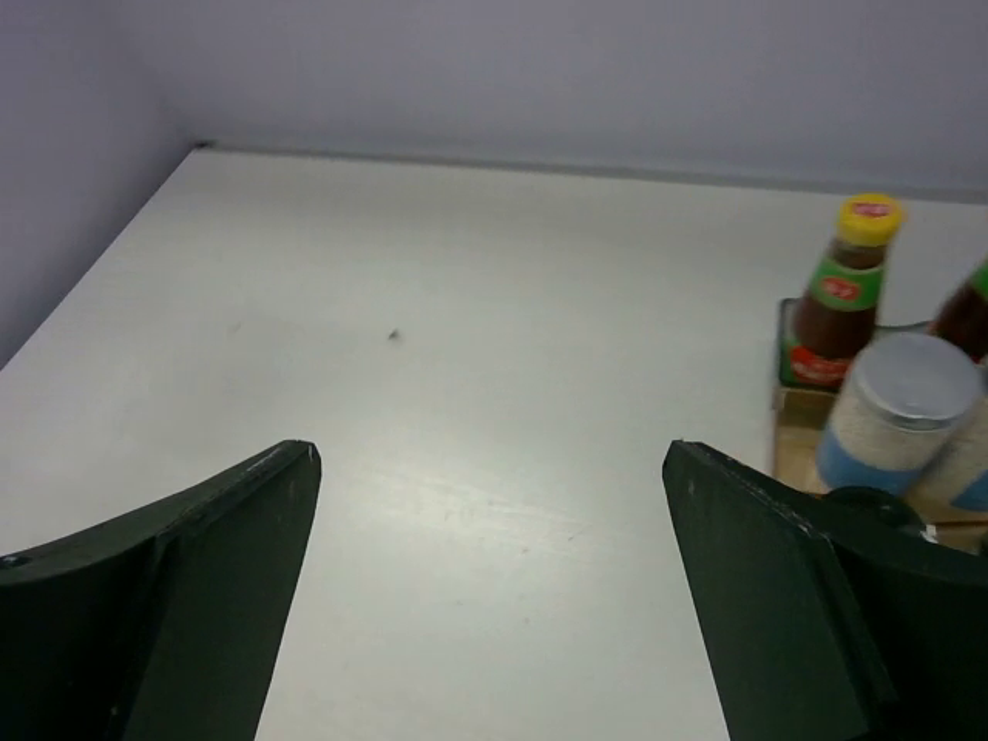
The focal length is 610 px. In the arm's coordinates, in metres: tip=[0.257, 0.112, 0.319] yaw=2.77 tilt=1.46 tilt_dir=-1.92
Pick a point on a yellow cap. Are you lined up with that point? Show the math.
Yellow cap: at (869, 219)
Where the gripper would land if it went straight down: (591, 663)
Gap right in the picture ≈ 0.183 m
Gap up in the picture ≈ 0.187 m
Picture right, in the arm's axes = (cos(yaw), sin(yaw)) = (cos(2.77), sin(2.77)) = (-0.932, 0.363)
Picture up, in the arm's axes = (-sin(yaw), cos(yaw)) = (-0.363, -0.932)
Move = gap right × picture right + gap up × picture up = 0.183 × (-0.932, 0.363) + 0.187 × (-0.363, -0.932) = (-0.238, -0.108) m
Target = tip + move = (0.257, 0.112) + (-0.238, -0.108) = (0.019, 0.004) m
Length of the move = √((-0.238)² + (-0.108)²) = 0.261 m
Lined up (within 0.02 m)? 0.261 ≥ 0.02, so no
